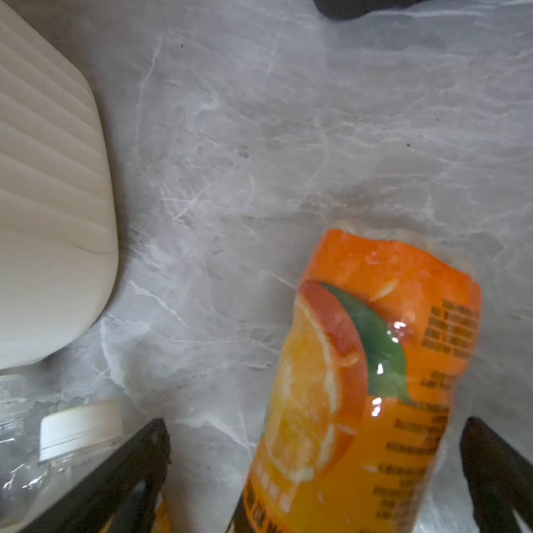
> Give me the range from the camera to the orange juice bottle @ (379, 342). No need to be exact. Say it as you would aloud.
Eight centimetres
